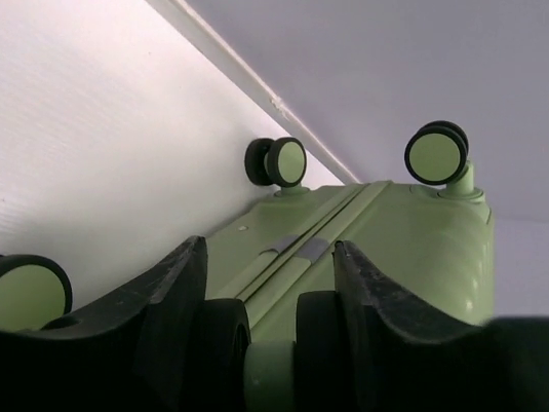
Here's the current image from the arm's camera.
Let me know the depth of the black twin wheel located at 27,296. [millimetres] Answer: about 205 mm
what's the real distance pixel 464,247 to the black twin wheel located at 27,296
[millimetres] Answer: about 283 mm
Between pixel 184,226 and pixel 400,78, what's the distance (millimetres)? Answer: about 275 mm
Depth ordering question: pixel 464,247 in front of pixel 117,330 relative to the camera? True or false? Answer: false
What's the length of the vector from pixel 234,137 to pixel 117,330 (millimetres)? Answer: about 388 mm
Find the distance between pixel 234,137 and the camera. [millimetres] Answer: about 442 mm
